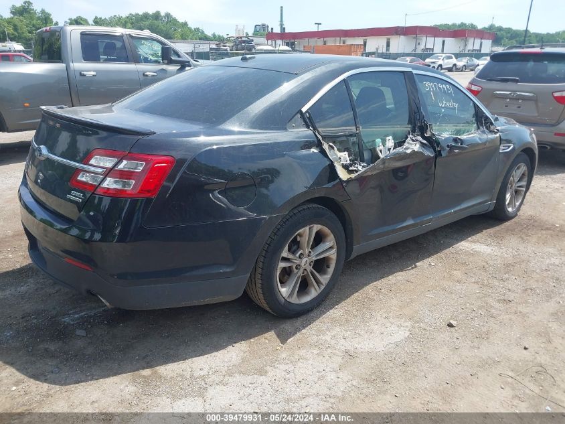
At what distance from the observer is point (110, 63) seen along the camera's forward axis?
823cm

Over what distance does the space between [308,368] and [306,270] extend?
692 millimetres

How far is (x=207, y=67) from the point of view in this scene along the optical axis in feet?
13.1

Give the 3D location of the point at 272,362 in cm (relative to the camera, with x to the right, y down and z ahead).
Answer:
(-6, 87, 283)

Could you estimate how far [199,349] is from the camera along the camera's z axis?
2.94 m

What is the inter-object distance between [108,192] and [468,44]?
83.2m

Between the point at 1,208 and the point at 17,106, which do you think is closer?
the point at 1,208

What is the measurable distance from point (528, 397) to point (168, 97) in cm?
292

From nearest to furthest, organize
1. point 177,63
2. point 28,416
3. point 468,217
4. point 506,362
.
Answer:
point 28,416
point 506,362
point 468,217
point 177,63

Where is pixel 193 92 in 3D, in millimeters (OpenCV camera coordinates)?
(-624, -843, 3434)

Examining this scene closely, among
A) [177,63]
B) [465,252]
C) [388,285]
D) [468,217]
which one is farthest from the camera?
[177,63]

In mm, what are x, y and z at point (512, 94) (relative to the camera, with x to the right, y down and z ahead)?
(3595, -1831, 7627)

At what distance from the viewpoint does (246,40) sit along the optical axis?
1259 inches

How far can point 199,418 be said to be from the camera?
7.81ft

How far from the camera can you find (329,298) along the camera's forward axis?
11.8 feet

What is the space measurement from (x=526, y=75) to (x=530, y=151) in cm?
293

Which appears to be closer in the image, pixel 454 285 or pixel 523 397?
pixel 523 397

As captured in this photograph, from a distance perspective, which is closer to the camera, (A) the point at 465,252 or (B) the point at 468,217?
(A) the point at 465,252

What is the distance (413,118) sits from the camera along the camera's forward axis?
3898mm

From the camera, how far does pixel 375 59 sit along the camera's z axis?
3988mm

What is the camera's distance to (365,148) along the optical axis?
3484mm

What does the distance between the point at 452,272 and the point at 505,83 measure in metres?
4.96

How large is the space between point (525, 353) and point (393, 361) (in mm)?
851
